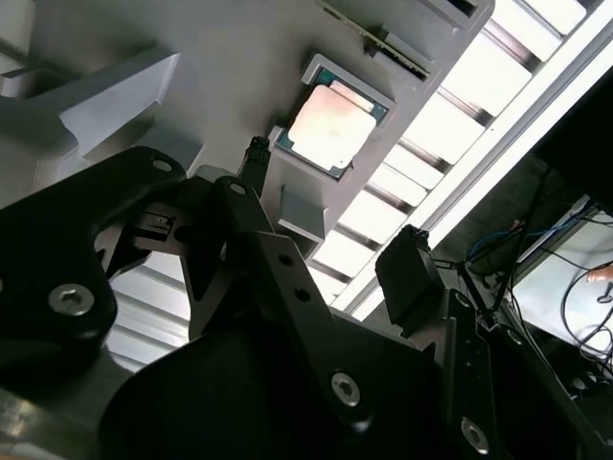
**Estimate, in the real 3D scene, the distance from the cpu seen at (335, 125) to the spot at pixel (499, 297). [centimeters] Leave out the unit.**
97.9

**State how much farther from the camera the spot at pixel (564, 145) is than the spot at pixel (144, 129). [centimeters] Leave out the unit.**
80.8

**depth from camera for the spot at pixel (266, 193)
[centimeters] Leave out the unit.**
26.9

